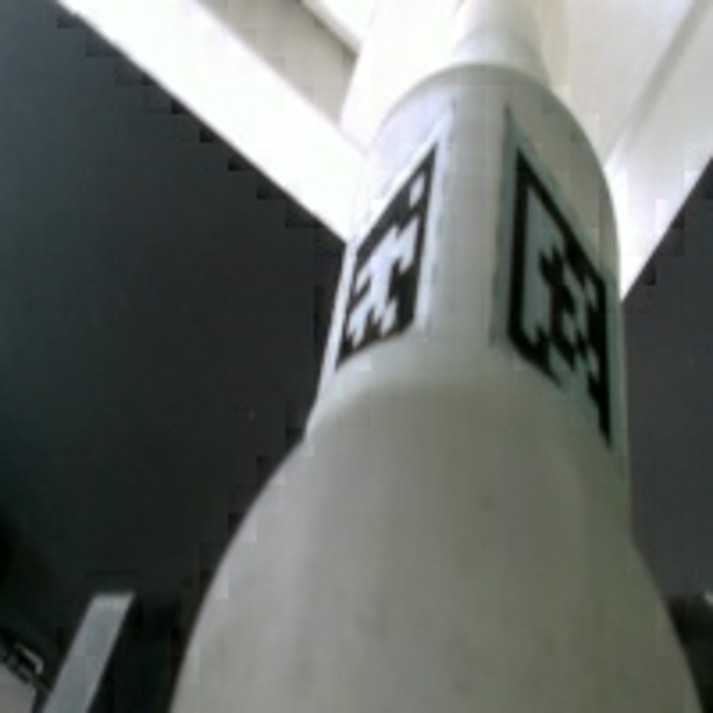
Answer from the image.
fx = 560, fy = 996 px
Input: Please determine how far apart the surface at (30, 219) and the surface at (286, 237) are. Measure in cm. Answer in JSON.
Output: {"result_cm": 10.7}
Input: Which sits closer to the camera, the surface at (351, 55) or the surface at (286, 237), in this frame? Answer in JSON.
Output: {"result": "surface at (351, 55)"}
Input: Camera distance of the surface at (265, 55)? Measure in cm. Answer in JSON.
Output: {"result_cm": 16.6}
Input: Say which is more distant from the camera: the surface at (30, 219) or the surface at (393, 40). Answer in JSON.
Output: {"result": "surface at (30, 219)"}
